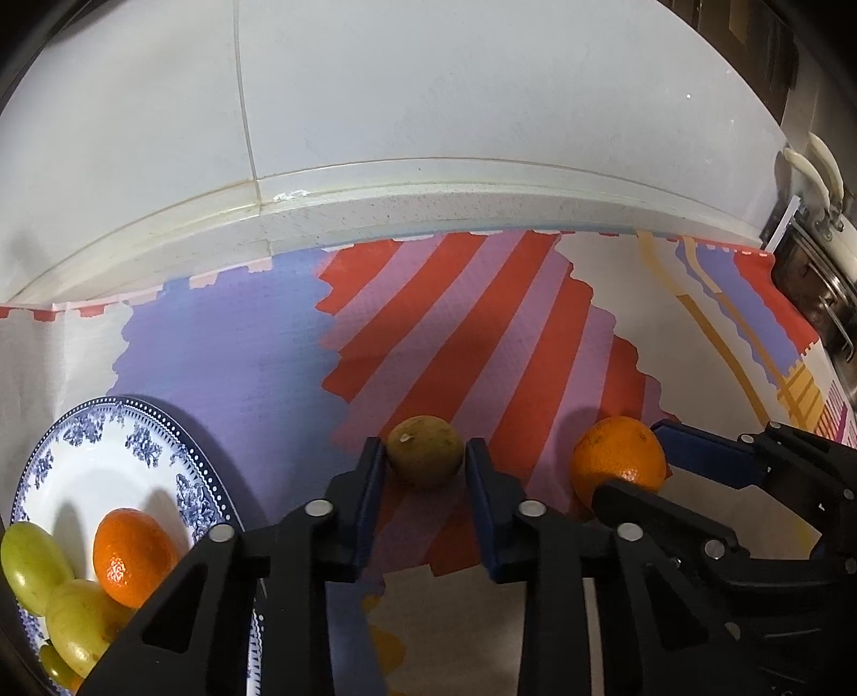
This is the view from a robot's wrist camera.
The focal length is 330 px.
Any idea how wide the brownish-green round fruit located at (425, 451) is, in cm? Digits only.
2.8
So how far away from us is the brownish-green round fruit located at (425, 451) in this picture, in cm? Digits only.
11.3
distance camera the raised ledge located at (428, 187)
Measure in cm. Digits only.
19.4
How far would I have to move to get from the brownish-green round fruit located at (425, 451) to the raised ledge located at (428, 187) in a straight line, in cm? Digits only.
16.7
